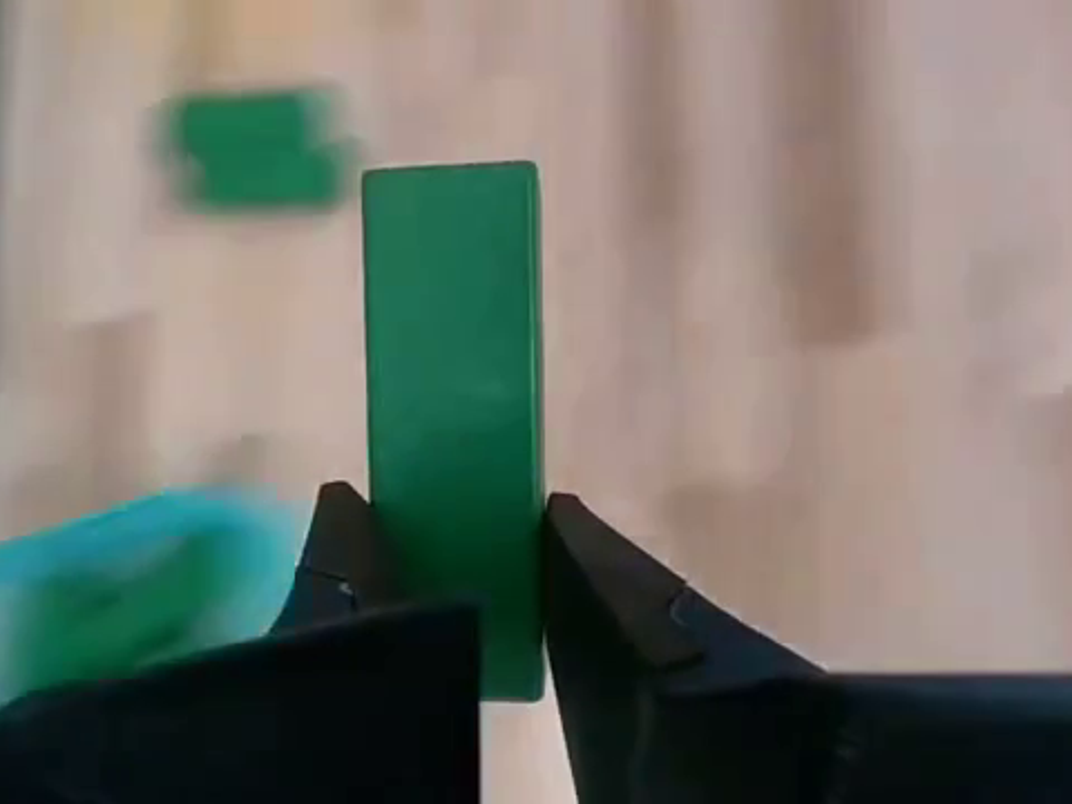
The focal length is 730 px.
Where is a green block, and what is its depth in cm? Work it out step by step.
Location: (447, 213)
Edge pixels: (368, 435), (540, 431)
Span in pixels = √((540 - 368)² + (435 - 431)²) = 172 px
Actual span ≈ 2.3 cm
Depth = focal length × actual span / span in pixels = 730 × 2.3 / 172 = 9.8 cm
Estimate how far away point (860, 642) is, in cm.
24.3
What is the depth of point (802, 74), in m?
0.27
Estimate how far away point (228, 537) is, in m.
0.30
